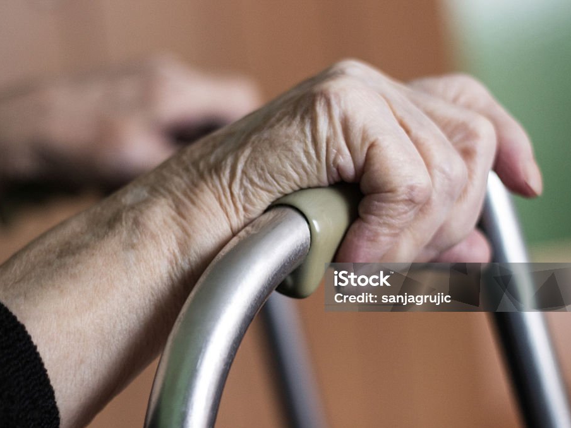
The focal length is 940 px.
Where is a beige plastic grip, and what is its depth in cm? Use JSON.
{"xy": [323, 231], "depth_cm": 34.0}
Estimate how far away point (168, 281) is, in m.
0.367
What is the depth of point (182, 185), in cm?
38.3
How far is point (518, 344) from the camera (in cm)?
39.5
